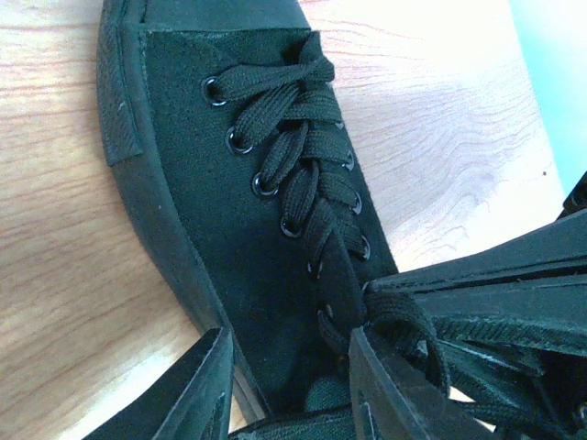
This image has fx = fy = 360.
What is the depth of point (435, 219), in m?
0.263
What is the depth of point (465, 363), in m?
0.103
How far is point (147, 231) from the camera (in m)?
0.118
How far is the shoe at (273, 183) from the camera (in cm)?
12.6
